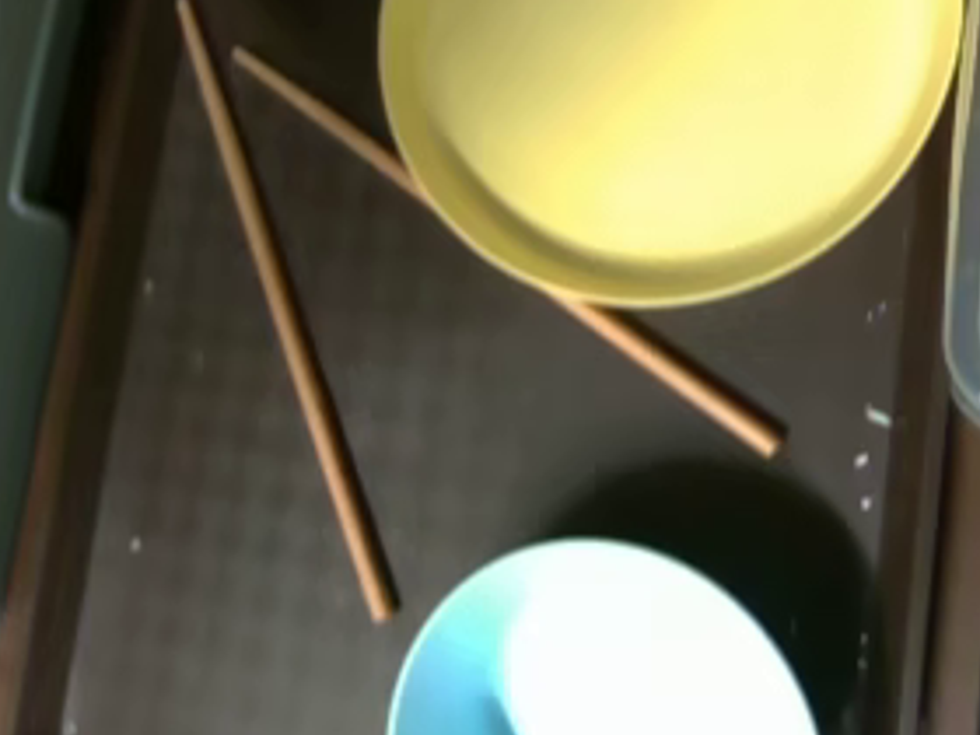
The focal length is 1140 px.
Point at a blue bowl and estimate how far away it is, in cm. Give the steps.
Position in the image: (596, 701)
Edge pixels: (397, 687), (796, 687)
Apparent size = 796 - 397 = 399 px
Real size: about 11.2 cm
Depth = focal length * real size / apparent size = 1140 * 11.2 / 399 = 32.0 cm
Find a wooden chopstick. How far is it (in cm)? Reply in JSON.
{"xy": [334, 453], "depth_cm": 38.3}
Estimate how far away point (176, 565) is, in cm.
39.9
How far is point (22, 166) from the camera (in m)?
0.417
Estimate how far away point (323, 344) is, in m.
0.394
